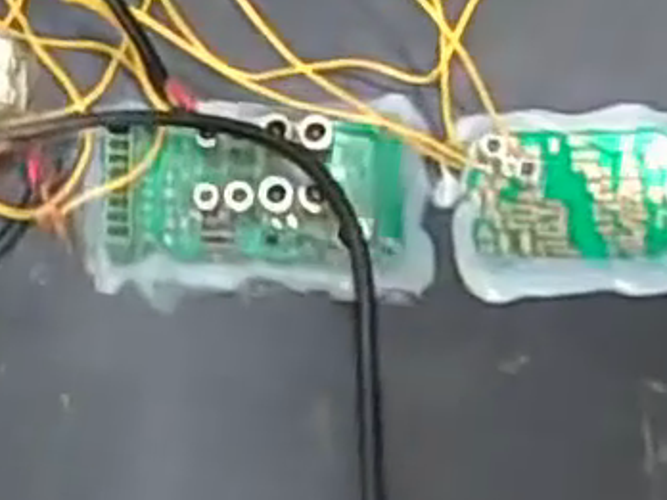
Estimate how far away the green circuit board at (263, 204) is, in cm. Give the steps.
Endpoints: (80, 211), (429, 200)
True span ~ 9.1 cm
Span in the image = sqrt((429 - 80)**2 + (211 - 200)**2) = 349 px
Focal length ~ 1320 px
Depth = focal length * true span / span in the image = 1320 * 9.1 / 349 = 34.4 cm
